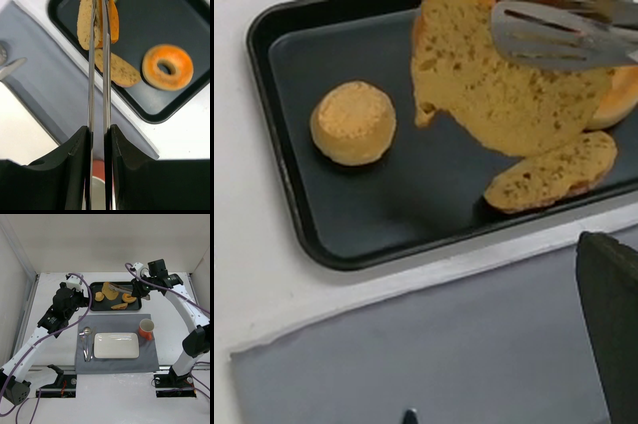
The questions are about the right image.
Is the small round bun located at 355,123 nearer the camera than the larger toasted bread slice located at 496,90, or is it the reverse? -> The larger toasted bread slice.
Tell me the distance from the viewpoint to the narrower half-slice located at 549,171. -> 18 inches.
Quick one: depth of the grey placemat located at 536,321? -> 18 inches.
Where along the depth axis is the black tray located at 409,204, counting from the camera? -> 19 inches.
Tell me if the small round bun located at 355,123 is wider than 5 inches. -> No.
